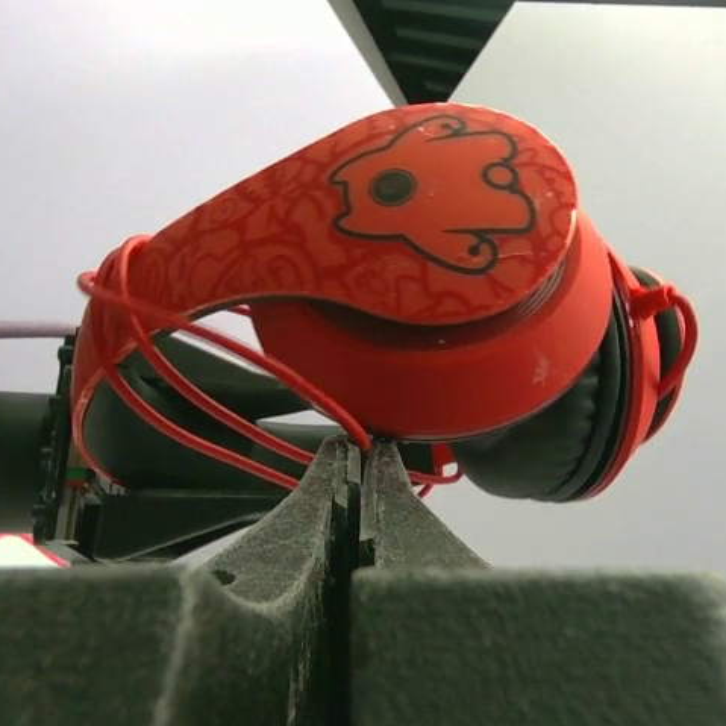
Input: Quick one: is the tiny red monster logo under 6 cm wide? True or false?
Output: true
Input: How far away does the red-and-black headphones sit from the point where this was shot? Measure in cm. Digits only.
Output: 12.7
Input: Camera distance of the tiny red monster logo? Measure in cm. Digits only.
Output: 12.9
